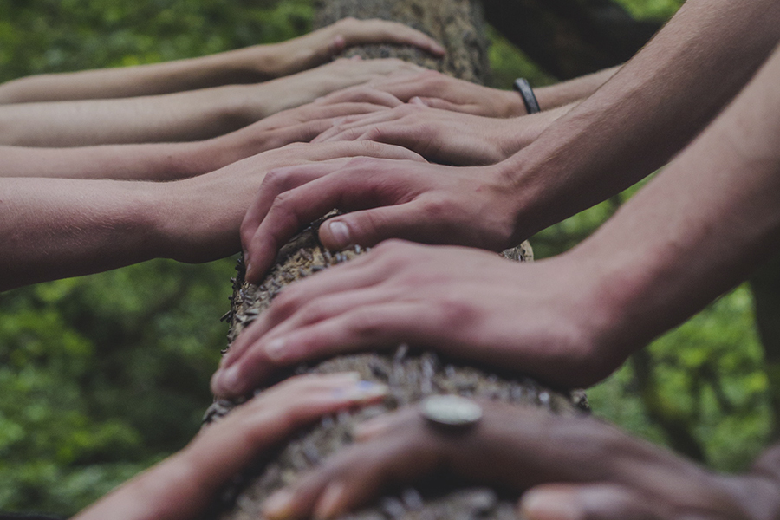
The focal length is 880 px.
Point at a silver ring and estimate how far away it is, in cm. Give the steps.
Position in the image: (451, 411)
Opposite edges: (422, 407), (481, 415)
Size in the image = √((481 − 422)² + (415 − 407)²) = 60 px
Physical size ≈ 2.2 cm
Distance from the camera = focal length × physical size / size in the image = 880 × 2.2 / 60 = 32.3 cm
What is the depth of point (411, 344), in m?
0.378
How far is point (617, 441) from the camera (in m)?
0.323
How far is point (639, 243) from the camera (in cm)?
37.2
